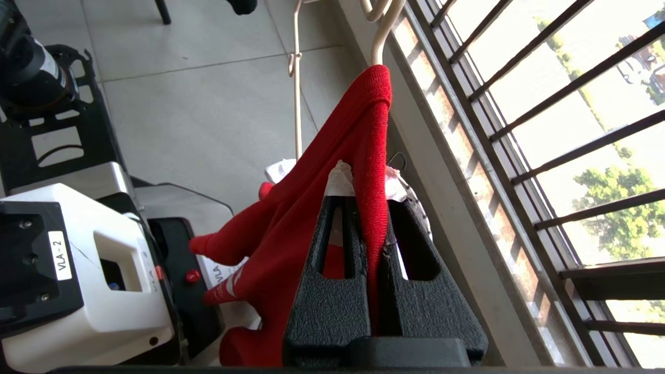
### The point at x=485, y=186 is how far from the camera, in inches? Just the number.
36.6

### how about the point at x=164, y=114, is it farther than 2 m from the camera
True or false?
False.

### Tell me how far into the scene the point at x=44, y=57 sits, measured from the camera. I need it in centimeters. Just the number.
47.1

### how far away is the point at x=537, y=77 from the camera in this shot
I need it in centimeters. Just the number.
78.8

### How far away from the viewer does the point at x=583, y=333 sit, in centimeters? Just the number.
81.3

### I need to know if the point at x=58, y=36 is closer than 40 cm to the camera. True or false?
False.

